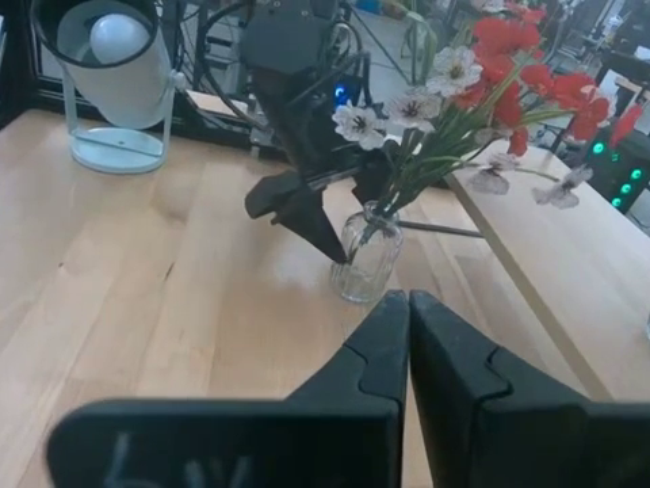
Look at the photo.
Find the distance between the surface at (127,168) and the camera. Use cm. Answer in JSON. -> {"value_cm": 52.5}
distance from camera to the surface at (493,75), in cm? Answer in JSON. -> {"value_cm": 28.6}
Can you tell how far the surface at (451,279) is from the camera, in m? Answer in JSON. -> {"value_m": 0.519}
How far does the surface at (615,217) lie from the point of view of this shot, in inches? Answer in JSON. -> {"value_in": 16.2}
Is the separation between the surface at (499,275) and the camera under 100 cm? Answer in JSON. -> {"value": true}
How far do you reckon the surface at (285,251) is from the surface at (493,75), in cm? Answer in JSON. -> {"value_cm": 28.2}
